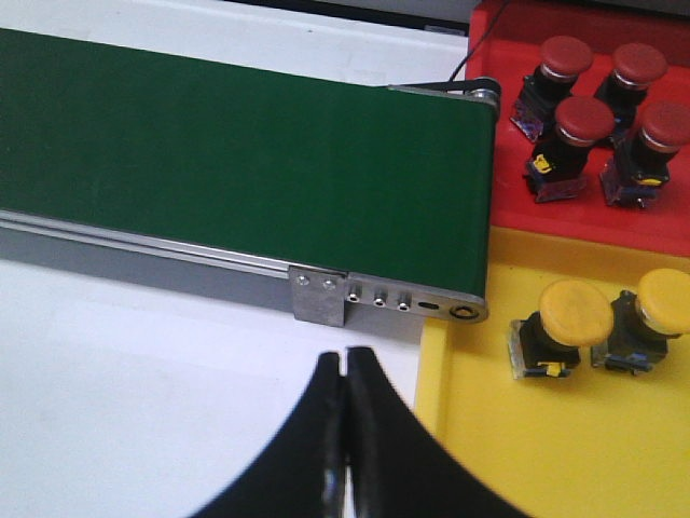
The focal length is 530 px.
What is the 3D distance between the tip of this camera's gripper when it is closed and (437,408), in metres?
0.196

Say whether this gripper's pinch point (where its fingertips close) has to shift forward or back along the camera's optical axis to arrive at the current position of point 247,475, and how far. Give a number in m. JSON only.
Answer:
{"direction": "back", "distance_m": 0.047}

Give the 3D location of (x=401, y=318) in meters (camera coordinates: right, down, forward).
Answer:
(0.040, 0.049, 0.359)

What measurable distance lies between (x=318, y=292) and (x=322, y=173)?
0.076 m

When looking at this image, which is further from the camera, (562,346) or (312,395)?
(562,346)

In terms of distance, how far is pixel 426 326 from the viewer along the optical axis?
32.3 cm

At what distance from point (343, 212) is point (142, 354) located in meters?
0.158

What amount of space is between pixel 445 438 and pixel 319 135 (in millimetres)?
204

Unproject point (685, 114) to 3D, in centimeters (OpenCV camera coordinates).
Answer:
(22.6, -8.6, 35.2)

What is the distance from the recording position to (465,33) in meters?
0.517

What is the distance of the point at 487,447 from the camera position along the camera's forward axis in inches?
12.38

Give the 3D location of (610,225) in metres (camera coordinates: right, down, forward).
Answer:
(0.200, -0.016, 0.398)

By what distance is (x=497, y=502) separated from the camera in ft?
0.203

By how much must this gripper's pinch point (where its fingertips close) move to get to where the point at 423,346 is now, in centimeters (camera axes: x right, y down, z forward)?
(4.5, 2.8, 19.9)

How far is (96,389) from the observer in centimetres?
32.9

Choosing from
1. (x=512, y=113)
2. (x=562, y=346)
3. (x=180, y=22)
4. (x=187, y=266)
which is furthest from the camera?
(x=180, y=22)

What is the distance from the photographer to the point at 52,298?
36.1 cm

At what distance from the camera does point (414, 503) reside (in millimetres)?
62

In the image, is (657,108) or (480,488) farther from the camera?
(657,108)

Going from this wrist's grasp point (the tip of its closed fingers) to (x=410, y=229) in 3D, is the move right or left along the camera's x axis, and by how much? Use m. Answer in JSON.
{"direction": "right", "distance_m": 0.037}

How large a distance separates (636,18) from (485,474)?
0.407 meters

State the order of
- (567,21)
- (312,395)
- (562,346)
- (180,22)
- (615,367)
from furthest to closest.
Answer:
1. (180,22)
2. (567,21)
3. (615,367)
4. (562,346)
5. (312,395)

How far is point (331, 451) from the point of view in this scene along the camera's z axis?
7.5 cm

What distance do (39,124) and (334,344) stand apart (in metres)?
0.239

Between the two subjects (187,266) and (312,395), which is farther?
(187,266)

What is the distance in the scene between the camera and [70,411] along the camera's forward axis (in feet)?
1.055

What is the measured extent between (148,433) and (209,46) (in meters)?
0.346
